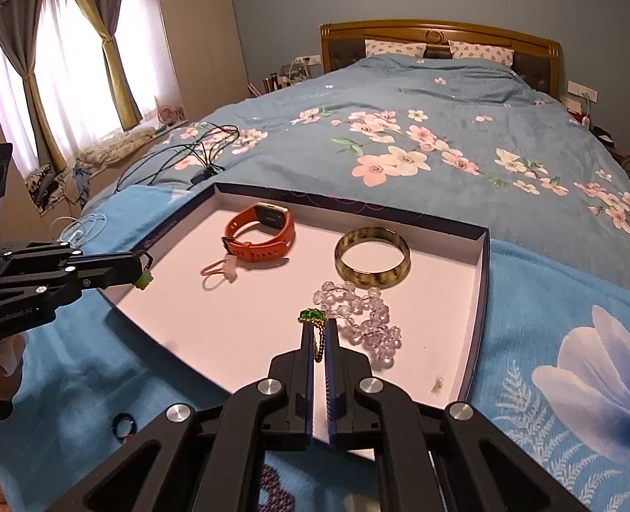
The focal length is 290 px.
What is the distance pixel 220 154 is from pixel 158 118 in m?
2.004

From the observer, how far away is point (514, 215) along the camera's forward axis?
1.214ft

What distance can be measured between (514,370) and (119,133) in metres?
2.698

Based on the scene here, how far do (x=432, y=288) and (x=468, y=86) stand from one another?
1493mm

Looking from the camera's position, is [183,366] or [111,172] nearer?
[183,366]

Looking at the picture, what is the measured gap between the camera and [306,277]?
232 millimetres

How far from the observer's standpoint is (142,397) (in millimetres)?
162

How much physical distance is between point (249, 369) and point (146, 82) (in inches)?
111.95

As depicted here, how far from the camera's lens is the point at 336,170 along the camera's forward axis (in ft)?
1.569

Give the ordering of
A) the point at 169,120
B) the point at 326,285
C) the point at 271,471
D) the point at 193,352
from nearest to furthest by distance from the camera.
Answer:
the point at 271,471 < the point at 193,352 < the point at 326,285 < the point at 169,120

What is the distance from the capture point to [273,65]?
2.289 m

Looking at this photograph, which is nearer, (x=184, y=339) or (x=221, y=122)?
(x=184, y=339)

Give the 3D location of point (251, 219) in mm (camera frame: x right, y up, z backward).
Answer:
(-65, 37, -291)

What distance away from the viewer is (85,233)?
36.3 cm

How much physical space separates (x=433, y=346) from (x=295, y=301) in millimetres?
104

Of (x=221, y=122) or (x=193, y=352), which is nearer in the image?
(x=193, y=352)

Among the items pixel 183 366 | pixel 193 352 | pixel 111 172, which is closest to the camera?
pixel 183 366

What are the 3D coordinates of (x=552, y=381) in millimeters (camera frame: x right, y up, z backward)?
(153, -80, -127)

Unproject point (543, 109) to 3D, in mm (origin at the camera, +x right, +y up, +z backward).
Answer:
(1045, 678, -897)

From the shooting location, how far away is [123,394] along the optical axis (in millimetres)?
164

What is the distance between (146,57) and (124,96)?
44.8 centimetres

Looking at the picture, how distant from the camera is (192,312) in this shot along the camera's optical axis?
0.219m

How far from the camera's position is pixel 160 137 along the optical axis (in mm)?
1988
